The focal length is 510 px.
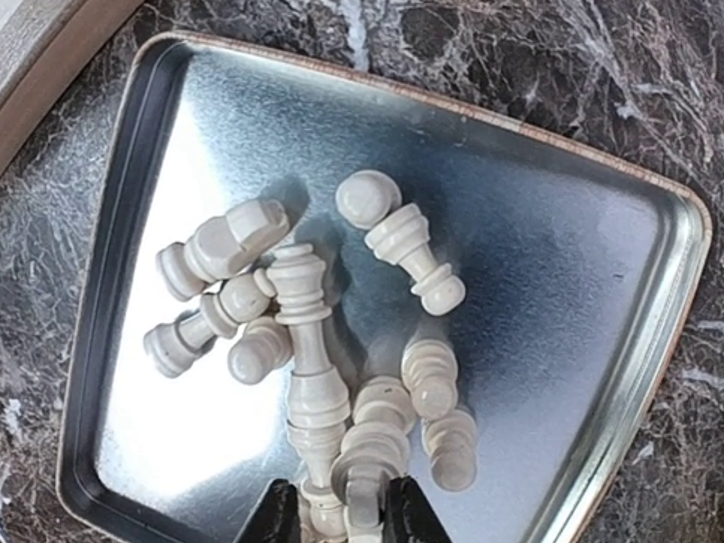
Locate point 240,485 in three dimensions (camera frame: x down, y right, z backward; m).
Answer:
(0.071, -0.039, -0.156)

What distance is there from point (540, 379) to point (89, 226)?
0.484 feet

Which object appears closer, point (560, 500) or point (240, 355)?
point (240, 355)

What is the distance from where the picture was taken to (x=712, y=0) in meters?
0.119

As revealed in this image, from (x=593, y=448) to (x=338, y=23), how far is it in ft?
0.476

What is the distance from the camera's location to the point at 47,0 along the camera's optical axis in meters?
0.114

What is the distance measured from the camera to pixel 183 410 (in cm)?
15.4

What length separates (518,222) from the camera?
0.135 metres

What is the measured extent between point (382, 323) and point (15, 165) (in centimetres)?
13.7

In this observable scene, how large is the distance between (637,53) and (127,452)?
20.8cm

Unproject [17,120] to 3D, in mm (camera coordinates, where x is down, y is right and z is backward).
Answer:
(-47, -111, -134)

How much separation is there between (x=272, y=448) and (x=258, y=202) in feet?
0.252

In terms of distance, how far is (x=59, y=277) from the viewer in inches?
6.06

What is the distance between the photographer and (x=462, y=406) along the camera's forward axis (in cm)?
14.5

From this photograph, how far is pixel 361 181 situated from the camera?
0.121 metres

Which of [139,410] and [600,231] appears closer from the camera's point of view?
[600,231]

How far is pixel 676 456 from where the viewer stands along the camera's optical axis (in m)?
0.141

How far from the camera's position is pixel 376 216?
0.403ft

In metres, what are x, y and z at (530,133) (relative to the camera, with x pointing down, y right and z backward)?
(-0.033, 0.042, -0.119)

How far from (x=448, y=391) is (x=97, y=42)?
14.4cm

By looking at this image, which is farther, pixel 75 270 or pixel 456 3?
pixel 75 270
